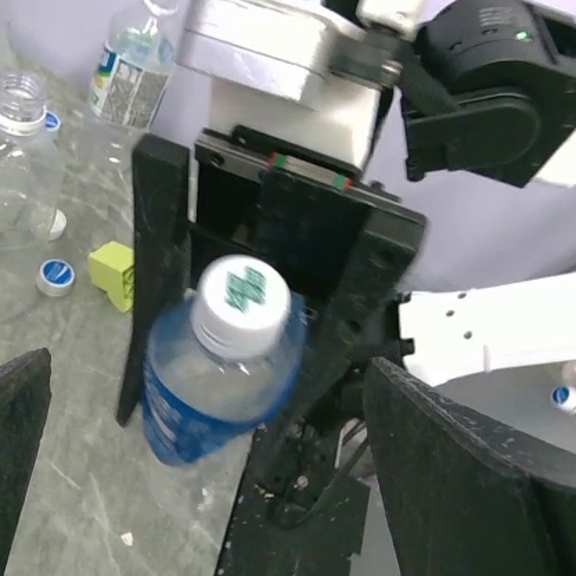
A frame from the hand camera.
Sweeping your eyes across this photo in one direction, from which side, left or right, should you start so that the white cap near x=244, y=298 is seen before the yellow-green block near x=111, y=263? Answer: Right.
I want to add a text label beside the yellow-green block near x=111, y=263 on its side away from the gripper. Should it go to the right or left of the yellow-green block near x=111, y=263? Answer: Left.
